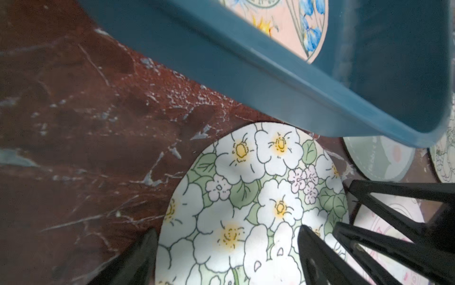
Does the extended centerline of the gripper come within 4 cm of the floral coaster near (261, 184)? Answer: Yep.
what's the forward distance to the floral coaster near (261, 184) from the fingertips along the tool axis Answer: Close to 4 cm.
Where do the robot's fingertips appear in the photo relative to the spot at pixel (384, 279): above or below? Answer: In the photo, the robot's fingertips are above the spot at pixel (384, 279).
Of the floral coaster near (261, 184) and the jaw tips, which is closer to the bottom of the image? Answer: The jaw tips are nearer the bottom of the image than the floral coaster near (261, 184).
